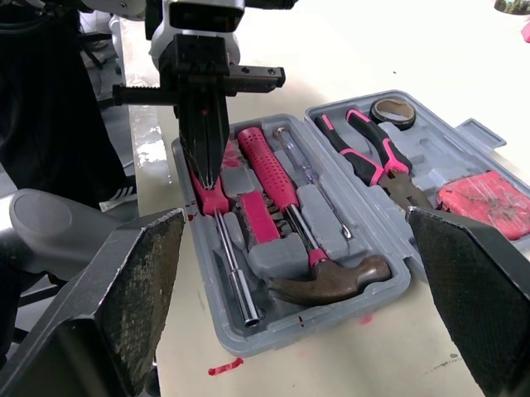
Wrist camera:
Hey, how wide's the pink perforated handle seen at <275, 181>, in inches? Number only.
0.9
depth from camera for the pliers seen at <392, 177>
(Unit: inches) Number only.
10.2
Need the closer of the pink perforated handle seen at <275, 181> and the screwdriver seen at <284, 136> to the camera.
pink perforated handle
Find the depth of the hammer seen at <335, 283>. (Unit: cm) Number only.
19.2
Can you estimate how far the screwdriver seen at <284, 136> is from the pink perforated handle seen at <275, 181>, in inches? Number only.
2.6
